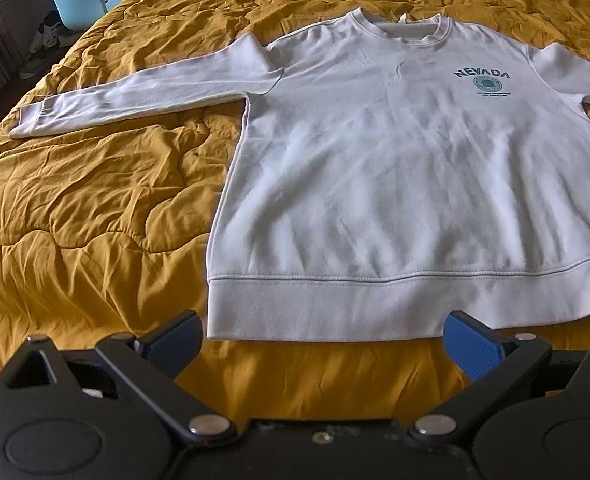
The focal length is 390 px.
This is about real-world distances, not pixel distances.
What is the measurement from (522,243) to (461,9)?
0.614 metres

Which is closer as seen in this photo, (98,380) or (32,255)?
(98,380)

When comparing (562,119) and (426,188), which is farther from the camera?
(562,119)

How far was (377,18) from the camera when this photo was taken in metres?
0.604

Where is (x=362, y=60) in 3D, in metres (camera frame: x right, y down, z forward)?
(0.102, -0.275, 0.543)

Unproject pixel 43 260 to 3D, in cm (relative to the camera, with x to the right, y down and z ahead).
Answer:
(-25.8, 2.5, 33.4)

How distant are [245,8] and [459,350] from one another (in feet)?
2.663

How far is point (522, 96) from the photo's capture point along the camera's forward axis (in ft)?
1.533

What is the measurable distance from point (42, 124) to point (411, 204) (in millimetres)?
556

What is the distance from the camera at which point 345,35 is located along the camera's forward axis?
1.923ft

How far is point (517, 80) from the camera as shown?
1.607ft

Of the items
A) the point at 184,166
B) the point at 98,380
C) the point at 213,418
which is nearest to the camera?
the point at 213,418

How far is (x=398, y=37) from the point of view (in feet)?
1.906

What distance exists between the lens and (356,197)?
1.125ft

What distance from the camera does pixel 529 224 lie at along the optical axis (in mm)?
308

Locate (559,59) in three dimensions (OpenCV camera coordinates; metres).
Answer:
(0.452, -0.306, 0.494)

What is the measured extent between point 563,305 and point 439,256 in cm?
11.5

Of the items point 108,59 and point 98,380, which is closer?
point 98,380

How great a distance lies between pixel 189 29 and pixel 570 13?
0.907 metres

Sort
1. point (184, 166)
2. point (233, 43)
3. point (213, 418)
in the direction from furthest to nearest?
1. point (233, 43)
2. point (184, 166)
3. point (213, 418)

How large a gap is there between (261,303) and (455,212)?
184mm

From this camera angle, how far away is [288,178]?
0.364 metres

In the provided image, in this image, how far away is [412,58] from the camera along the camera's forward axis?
1.767ft
